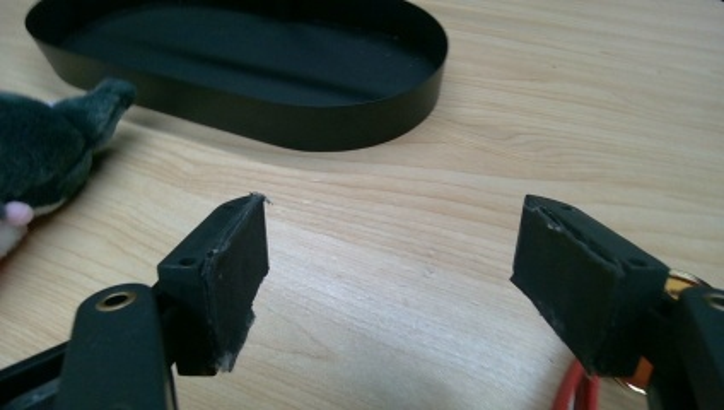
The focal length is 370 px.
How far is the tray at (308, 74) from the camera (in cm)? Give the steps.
Physical size ≈ 24.3 cm
Edge pixels: (60, 75), (441, 75)
Size in the image = 441 - 60 = 381 px
Depth = focal length · physical size / size in the image = 370 · 24.3 / 381 = 23.6 cm
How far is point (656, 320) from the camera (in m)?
0.064
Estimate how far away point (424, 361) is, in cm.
13.4
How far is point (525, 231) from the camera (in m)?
0.092
